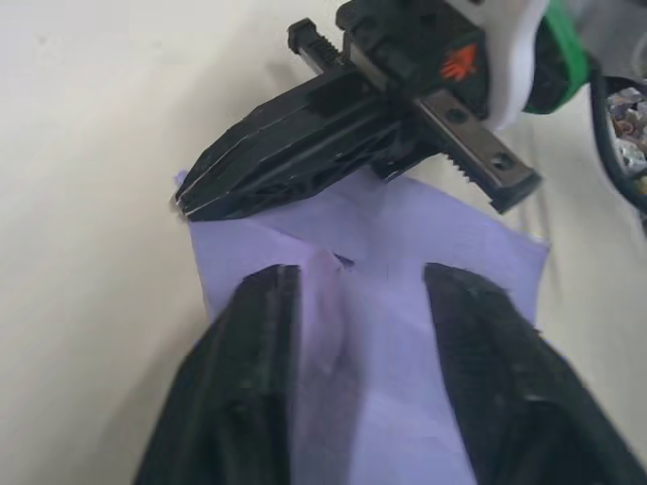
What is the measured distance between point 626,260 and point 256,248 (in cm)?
19.7

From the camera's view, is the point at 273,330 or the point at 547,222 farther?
the point at 547,222

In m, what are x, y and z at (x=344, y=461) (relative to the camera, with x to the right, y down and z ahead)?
(0.005, 0.056, 0.101)

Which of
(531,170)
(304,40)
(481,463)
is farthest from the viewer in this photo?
(304,40)

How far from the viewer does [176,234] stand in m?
0.124

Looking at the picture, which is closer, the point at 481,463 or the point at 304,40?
the point at 481,463

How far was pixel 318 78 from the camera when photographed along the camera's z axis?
0.130 metres

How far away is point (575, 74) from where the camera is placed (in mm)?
133

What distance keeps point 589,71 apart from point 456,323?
0.118 meters

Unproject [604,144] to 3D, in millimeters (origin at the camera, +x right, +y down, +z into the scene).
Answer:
(109, -38, 154)

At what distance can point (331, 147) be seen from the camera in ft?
0.399

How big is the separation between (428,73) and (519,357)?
0.084 m

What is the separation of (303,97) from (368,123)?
0.022m

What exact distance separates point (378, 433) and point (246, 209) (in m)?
0.076

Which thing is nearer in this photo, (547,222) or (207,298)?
(207,298)

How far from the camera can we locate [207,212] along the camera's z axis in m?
0.121

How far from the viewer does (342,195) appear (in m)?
0.156

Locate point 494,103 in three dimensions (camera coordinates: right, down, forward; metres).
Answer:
(0.056, -0.046, 0.130)

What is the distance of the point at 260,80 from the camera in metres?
0.175

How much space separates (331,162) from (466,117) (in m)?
0.042

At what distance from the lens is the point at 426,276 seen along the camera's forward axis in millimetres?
100

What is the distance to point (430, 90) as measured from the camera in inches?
4.64

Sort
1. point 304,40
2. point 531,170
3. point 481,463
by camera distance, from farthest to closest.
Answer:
point 304,40
point 531,170
point 481,463
